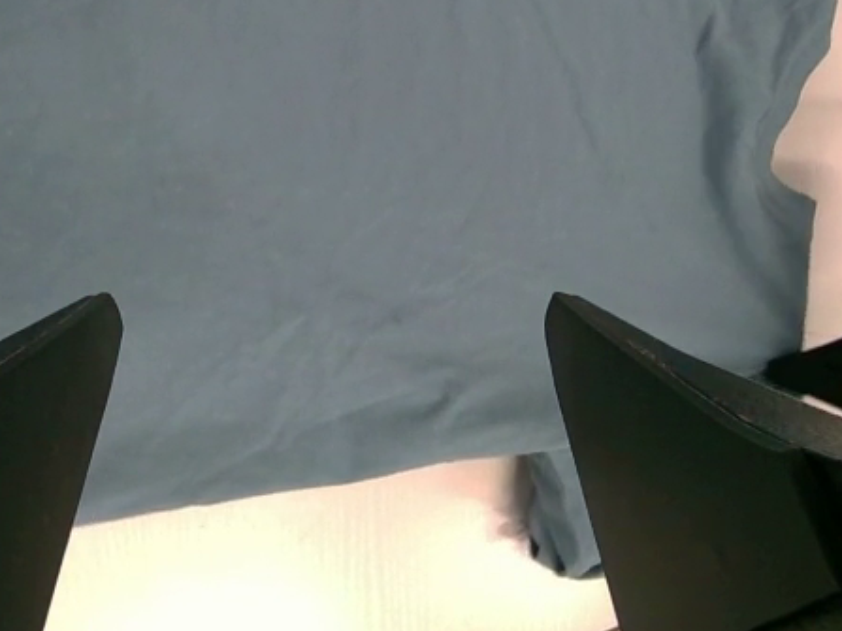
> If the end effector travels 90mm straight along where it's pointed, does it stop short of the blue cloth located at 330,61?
Yes
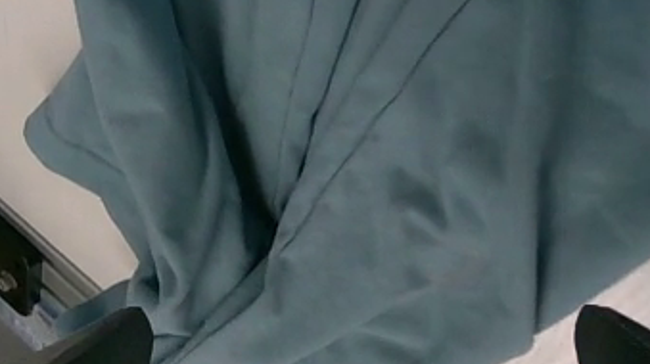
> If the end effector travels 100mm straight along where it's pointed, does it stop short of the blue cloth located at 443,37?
No
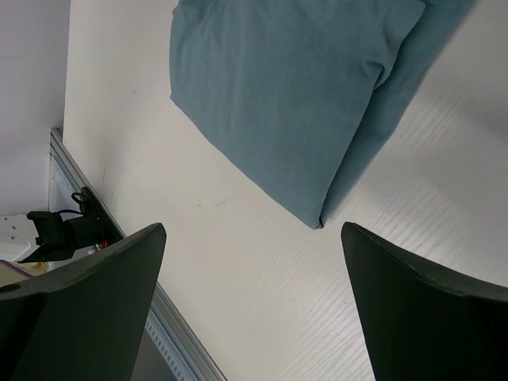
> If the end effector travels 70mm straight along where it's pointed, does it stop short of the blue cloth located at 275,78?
Yes
